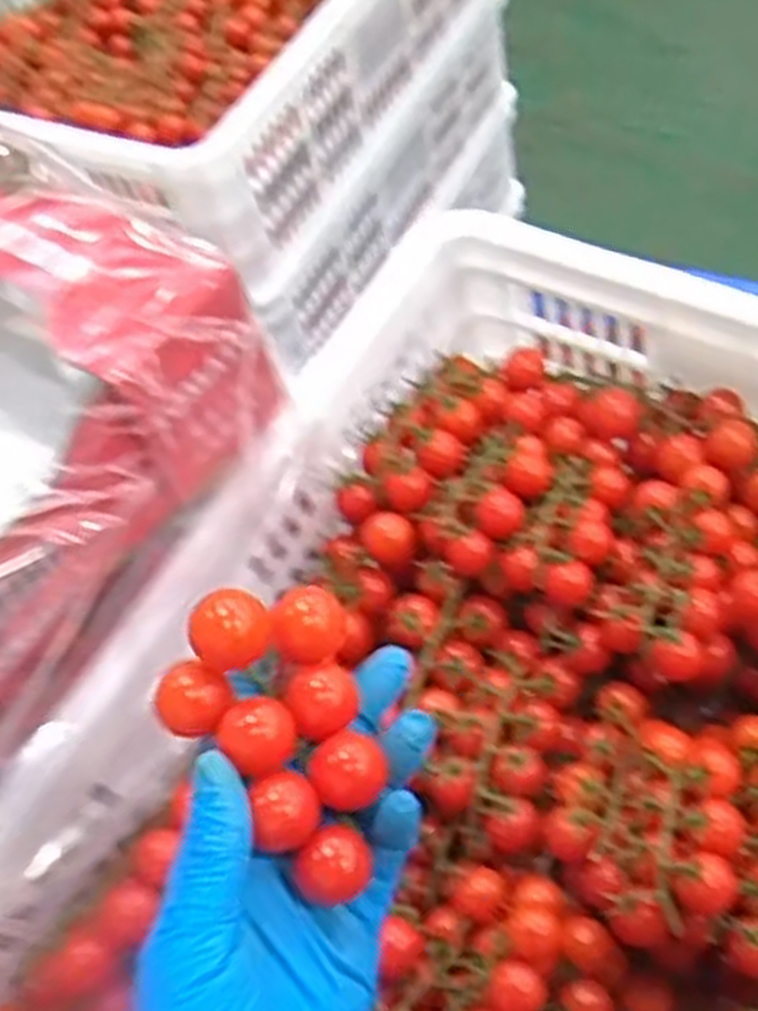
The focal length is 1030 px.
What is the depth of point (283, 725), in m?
0.307
